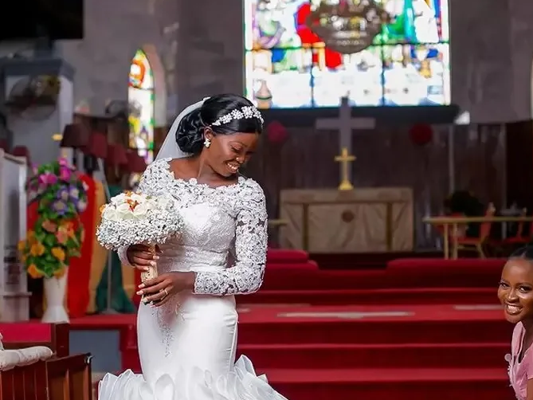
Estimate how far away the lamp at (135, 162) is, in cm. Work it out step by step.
Opposite edges: (130, 148), (130, 173)
True size ≈ 31.6 cm
Size in the image = 173 - 148 = 25 px
Focal length ≈ 960 px
Depth = focal length × true size / size in the image = 960 × 31.6 / 25 = 1213.4 cm
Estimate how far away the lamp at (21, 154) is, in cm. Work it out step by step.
Opposite edges: (10, 150), (31, 165)
True size ≈ 32.0 cm
Size in the image = √((31 - 10)² + (165 - 150)²) = 26 px
Depth = focal length × true size / size in the image = 960 × 32.0 / 26 = 1181.5 cm
